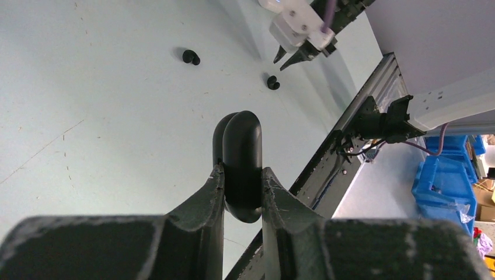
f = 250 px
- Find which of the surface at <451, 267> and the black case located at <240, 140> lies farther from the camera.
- The black case located at <240, 140> is further away.
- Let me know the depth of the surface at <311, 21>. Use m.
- 0.276 m, roughly.
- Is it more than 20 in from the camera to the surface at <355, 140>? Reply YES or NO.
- YES
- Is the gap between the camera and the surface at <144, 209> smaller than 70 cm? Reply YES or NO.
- YES
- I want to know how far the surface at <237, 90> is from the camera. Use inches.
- It's roughly 16.8 in from the lens.
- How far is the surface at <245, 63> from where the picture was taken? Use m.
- 0.440 m.
